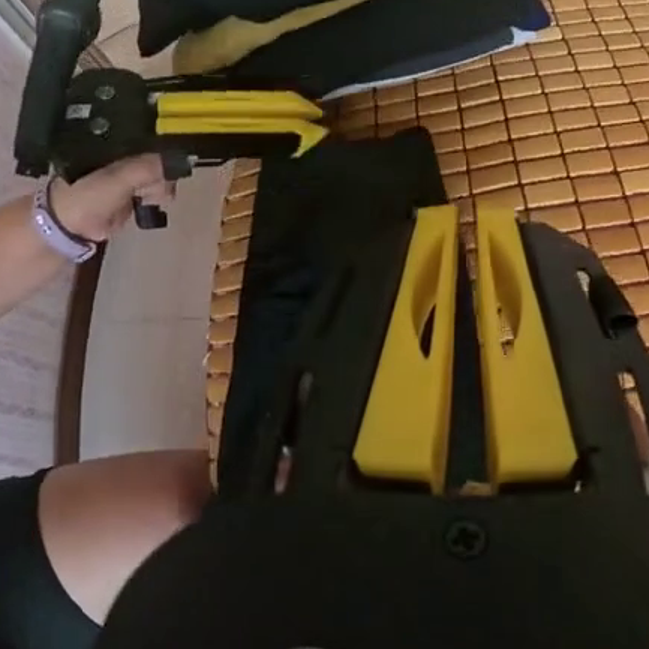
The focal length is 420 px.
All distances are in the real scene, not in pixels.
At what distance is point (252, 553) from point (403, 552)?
0.068 feet

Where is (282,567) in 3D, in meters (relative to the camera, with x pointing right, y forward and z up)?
(-0.008, 0.055, -0.033)

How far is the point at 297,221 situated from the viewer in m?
0.343

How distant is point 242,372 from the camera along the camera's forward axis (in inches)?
13.30

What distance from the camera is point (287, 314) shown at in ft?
1.074

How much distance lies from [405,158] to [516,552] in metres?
0.310

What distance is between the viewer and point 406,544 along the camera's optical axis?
0.053m

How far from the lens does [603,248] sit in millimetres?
241

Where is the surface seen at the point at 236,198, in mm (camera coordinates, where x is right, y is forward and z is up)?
(-87, 393, 113)

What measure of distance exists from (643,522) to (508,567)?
0.019 m

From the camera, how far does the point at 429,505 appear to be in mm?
56

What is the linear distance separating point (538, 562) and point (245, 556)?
38mm

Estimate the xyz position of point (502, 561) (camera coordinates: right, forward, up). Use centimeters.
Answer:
(2.0, 4.8, -3.2)

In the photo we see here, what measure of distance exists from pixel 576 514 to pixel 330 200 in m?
0.312

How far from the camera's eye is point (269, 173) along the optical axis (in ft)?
1.224

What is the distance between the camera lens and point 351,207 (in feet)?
1.057

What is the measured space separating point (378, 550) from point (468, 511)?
1.3cm

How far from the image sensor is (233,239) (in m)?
0.380
